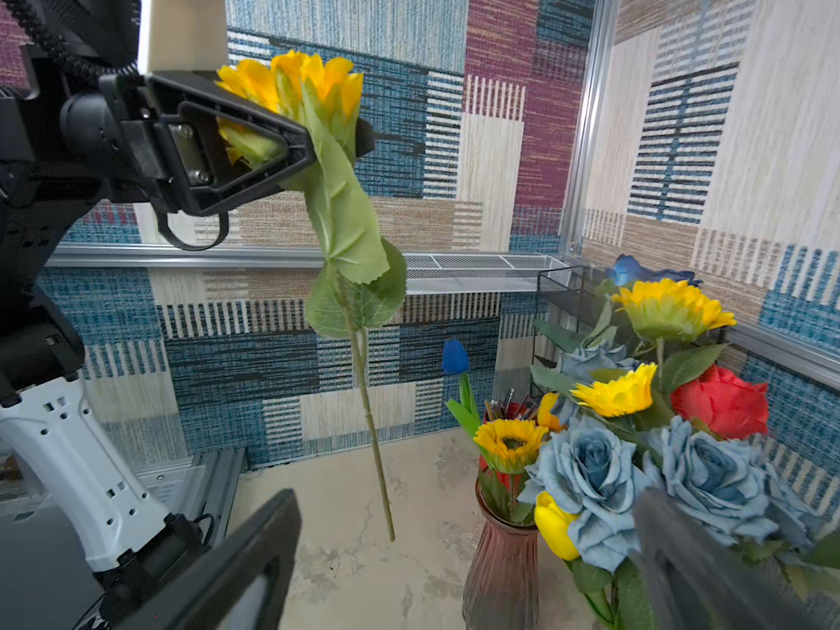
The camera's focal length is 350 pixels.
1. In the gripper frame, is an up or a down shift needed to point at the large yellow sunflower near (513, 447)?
The gripper should go down.
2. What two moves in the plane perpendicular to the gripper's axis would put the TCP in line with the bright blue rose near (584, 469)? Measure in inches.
It's 3.3 inches to the right and 4.9 inches down.
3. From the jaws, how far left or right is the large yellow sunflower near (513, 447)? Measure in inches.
Maybe 2.1 inches to the right.
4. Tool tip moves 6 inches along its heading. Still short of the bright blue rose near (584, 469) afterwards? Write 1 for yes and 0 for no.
0
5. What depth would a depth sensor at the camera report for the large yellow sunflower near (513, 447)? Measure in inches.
The depth is 17.0 inches.
